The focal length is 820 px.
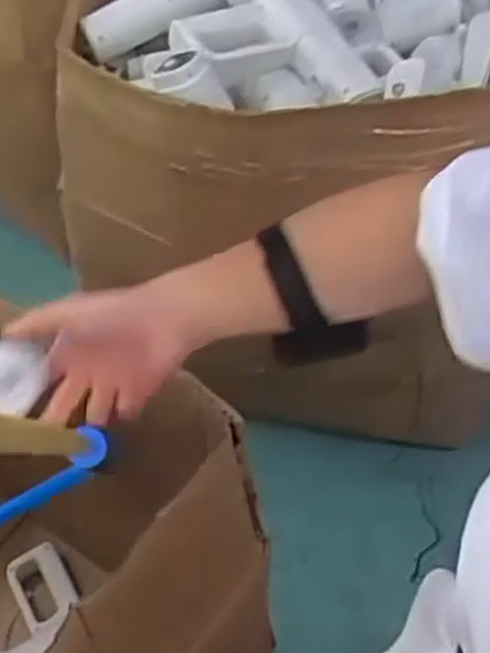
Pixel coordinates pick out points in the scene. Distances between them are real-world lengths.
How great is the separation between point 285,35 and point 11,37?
53.0 centimetres

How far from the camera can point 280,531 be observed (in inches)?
42.56

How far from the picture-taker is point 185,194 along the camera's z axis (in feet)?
3.301

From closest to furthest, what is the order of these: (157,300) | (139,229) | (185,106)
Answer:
(157,300) → (185,106) → (139,229)

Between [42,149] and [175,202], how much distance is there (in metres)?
0.591

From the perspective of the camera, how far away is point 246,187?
100.3 centimetres

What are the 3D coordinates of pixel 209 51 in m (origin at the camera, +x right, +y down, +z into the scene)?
(-0.042, -0.309, 0.951)

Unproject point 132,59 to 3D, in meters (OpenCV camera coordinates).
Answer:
(-0.155, -0.360, 1.132)

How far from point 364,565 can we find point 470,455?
0.771ft

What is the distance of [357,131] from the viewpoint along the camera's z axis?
0.945 m

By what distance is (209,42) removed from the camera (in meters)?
0.951

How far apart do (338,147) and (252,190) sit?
0.114m

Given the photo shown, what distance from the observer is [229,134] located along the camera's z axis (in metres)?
0.938

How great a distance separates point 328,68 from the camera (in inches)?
40.26

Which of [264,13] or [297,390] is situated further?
[297,390]

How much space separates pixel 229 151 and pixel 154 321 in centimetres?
41.5

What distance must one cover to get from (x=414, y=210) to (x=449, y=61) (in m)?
0.609

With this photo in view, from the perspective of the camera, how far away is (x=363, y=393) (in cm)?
140.2

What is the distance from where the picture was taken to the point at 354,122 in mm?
938

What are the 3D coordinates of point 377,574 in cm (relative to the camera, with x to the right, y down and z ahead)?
(18.4, 34.7, 113.6)

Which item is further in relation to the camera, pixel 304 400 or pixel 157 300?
pixel 304 400

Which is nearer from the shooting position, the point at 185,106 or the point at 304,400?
the point at 185,106

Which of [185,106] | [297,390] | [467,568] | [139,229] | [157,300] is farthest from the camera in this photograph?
[297,390]
